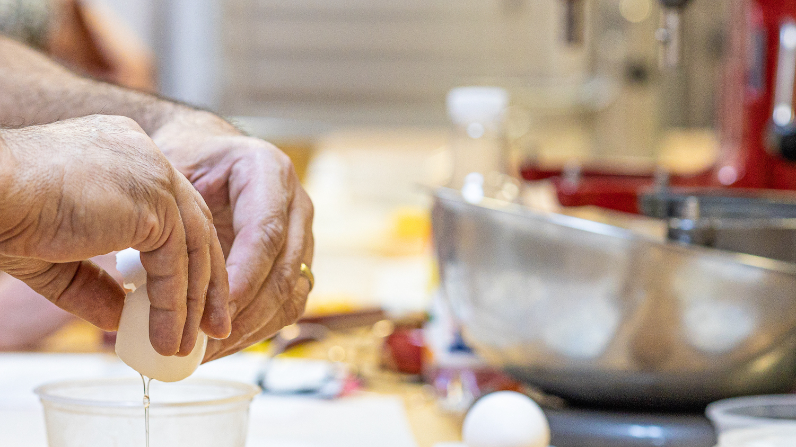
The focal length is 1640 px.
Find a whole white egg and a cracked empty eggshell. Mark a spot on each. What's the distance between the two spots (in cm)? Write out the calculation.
Whole white egg: pixel (505, 432), depth ≈ 84.5 cm
Cracked empty eggshell: pixel (138, 329), depth ≈ 73.8 cm
Gap across the image ≈ 18.9 cm
Depth gap = 84.5 − 73.8 = 10.7 cm
Distance = √(gap across the image² + depth gap²) = √(18.9² + 10.7²) = 21.7 cm
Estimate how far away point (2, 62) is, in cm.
100.1
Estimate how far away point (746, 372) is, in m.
0.905
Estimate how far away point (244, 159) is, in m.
0.848
